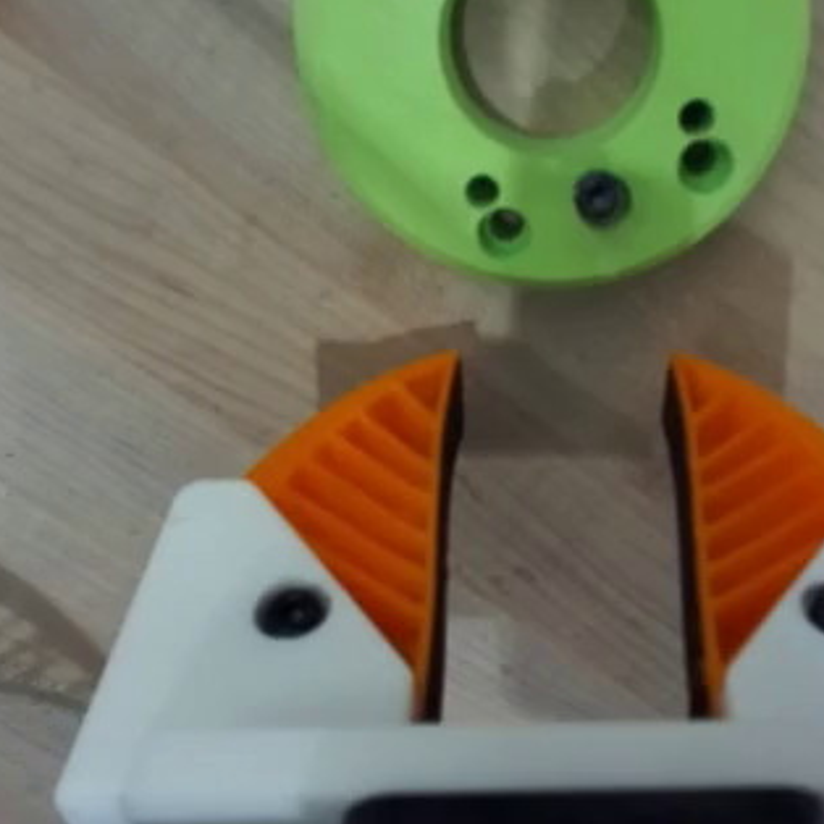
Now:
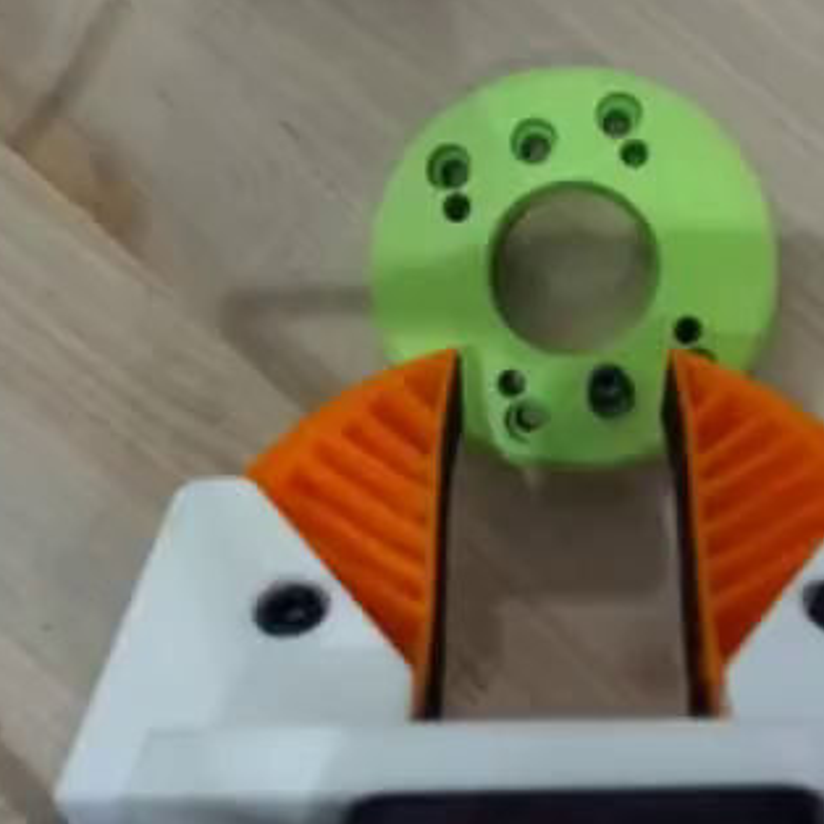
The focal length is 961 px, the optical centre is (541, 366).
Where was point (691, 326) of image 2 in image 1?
[700, 112]
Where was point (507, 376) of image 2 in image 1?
[477, 182]
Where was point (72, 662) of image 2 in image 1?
[44, 487]
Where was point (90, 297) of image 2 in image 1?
out of view
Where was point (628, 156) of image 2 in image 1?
out of view
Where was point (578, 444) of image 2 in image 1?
[565, 261]
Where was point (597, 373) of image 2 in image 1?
[586, 184]
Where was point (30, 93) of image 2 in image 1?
out of view
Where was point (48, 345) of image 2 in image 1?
out of view
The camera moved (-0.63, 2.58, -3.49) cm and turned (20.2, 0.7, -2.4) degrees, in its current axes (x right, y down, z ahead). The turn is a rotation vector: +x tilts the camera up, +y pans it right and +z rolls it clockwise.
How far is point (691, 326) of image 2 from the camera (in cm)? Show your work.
In image 1: (700, 112)
Lens distortion: small
Without the rotation = (700, 112) rotated by (-20.2, -0.7, 2.4) degrees = (687, 463)
Parallax in y = 463 - 326 = 137 px
Pixels from centre = 463 - 366 = 97 px
Depth = (focal length × move down - pixels from centre × move ahead) / parallax = (961 × 2.58 - 97 × (-3.49)) / 137 = (2479.38 - (-338.53)) / 137 = 2817.91 / 137 = 20.6 cm
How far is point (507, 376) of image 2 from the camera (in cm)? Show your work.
In image 1: (477, 182)
Lens distortion: small
Without the rotation = (477, 182) rotated by (-20.2, -0.7, 2.4) degrees = (466, 522)
Parallax in y = 522 - 376 = 146 px
Pixels from centre = 522 - 366 = 156 px
Depth = (focal length × move down - pixels from centre × move ahead) / parallax = (961 × 2.58 - 156 × (-3.49)) / 146 = (2479.38 - (-544.44)) / 146 = 3023.82 / 146 = 20.7 cm
